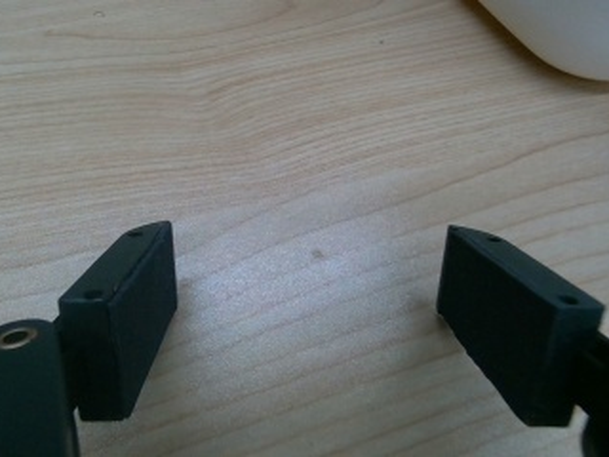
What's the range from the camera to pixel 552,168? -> Roughly 0.14 m
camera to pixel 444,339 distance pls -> Roughly 0.11 m
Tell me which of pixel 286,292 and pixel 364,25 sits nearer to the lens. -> Pixel 286,292
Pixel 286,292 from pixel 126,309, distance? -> Roughly 0.05 m
